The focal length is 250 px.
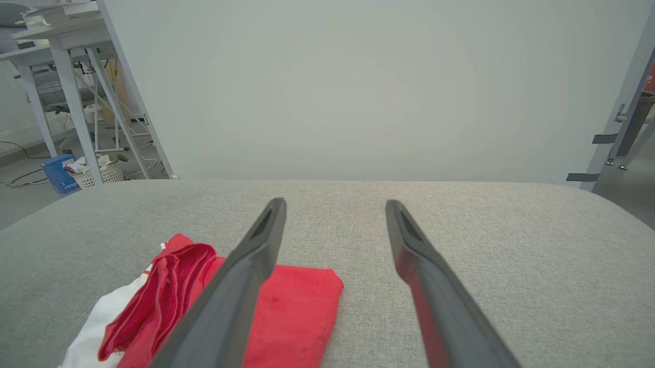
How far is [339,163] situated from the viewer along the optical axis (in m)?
0.683

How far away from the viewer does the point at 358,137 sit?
633 mm

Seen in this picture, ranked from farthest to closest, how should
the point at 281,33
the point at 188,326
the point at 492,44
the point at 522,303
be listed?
the point at 281,33 → the point at 492,44 → the point at 522,303 → the point at 188,326

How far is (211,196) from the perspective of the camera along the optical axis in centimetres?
44.0

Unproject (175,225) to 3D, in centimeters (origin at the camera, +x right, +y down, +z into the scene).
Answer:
(-22.1, 6.4, 36.7)

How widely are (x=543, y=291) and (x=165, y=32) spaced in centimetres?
86.5

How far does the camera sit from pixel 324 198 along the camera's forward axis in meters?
0.408

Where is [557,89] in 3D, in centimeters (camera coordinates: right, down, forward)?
(46.2, -18.6, 48.2)

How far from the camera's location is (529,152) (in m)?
0.552

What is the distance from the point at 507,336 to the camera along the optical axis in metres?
0.193

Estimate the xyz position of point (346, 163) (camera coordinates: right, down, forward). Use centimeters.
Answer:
(5.6, -5.1, 67.7)

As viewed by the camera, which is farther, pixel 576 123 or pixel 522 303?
pixel 576 123

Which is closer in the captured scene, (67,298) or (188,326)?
(188,326)

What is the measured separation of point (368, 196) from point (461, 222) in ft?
0.455

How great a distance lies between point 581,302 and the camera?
21.1cm

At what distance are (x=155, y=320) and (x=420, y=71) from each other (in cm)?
58.3

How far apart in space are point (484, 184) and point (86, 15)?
1.212 metres

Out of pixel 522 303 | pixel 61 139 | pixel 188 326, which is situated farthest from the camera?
pixel 61 139

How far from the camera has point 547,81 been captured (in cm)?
48.0

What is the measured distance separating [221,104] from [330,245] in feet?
1.824

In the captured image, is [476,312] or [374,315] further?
[374,315]

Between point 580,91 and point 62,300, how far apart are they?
2.890 feet

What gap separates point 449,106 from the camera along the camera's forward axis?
546 millimetres
